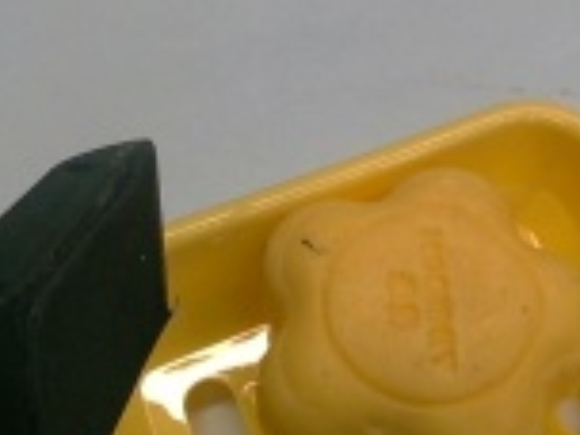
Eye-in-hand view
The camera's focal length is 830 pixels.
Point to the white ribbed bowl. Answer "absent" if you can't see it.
absent

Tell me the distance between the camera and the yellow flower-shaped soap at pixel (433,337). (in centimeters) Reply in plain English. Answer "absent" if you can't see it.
14.3 centimeters, roughly.

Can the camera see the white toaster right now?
No.

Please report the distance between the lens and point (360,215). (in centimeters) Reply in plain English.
Estimated at 15.7 centimeters.

